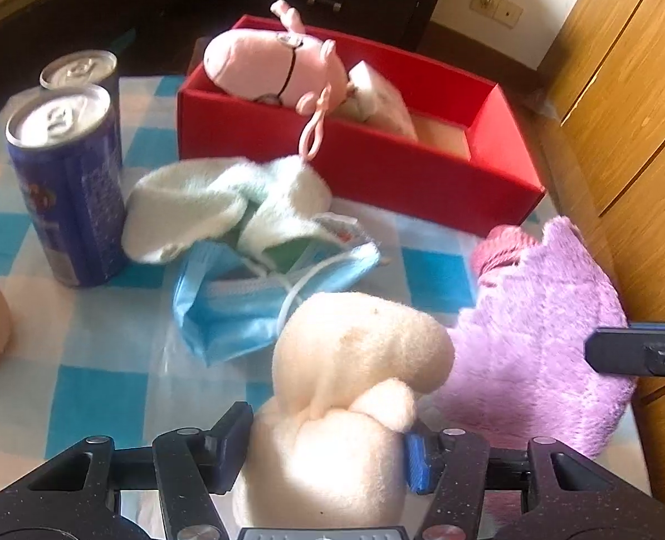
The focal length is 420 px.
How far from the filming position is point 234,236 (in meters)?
0.214

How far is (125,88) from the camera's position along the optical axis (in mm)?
357

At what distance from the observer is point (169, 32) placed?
97.5 centimetres

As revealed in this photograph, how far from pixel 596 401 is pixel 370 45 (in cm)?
38.1

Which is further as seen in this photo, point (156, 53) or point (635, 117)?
point (156, 53)

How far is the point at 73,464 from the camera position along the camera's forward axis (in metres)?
0.077

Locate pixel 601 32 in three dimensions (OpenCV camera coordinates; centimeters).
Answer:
(73.1, -67.8, 82.9)

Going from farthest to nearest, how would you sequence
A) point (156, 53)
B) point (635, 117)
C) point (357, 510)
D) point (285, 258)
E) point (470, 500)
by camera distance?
1. point (156, 53)
2. point (635, 117)
3. point (285, 258)
4. point (357, 510)
5. point (470, 500)

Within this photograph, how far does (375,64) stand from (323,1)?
72.8cm

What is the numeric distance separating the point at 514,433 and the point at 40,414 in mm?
242

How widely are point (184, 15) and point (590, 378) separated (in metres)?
1.310

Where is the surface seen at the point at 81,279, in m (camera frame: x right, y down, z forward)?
(-0.146, 0.002, 0.212)

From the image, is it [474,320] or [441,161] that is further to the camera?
[441,161]

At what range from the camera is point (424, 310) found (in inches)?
11.17

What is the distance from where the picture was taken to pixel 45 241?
187mm

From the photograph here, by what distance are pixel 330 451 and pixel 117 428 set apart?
0.140 metres

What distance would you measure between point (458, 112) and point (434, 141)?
0.063 metres

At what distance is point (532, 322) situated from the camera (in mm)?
162

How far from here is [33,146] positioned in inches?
5.53

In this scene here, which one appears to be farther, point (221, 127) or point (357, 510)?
point (221, 127)

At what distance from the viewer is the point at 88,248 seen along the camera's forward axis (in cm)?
19.7

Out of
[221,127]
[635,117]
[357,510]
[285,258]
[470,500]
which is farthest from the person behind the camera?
[635,117]

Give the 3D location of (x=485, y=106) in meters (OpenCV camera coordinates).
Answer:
(0.168, -0.184, 0.415)
